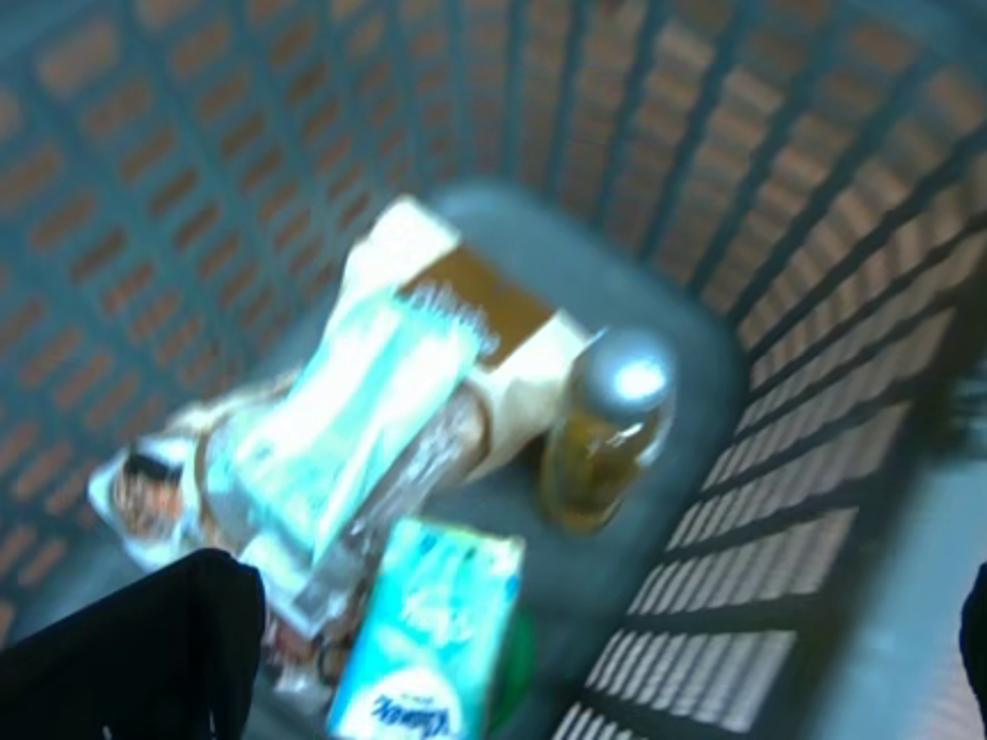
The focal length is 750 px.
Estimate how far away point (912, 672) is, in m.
0.148
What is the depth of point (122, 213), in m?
0.274
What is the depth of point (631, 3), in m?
0.320
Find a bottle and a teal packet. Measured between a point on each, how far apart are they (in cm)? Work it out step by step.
Bottle: at (606, 439), depth ≈ 27.1 cm
Teal packet: at (448, 583), depth ≈ 26.4 cm
Difference in the image plane ≈ 7.5 cm
Depth difference = 27.1 - 26.4 = 0.7 cm
Total distance = sqrt(difference in the image plane^2 + depth difference^2) = sqrt(7.5^2 + 0.7^2) = 7.5 cm
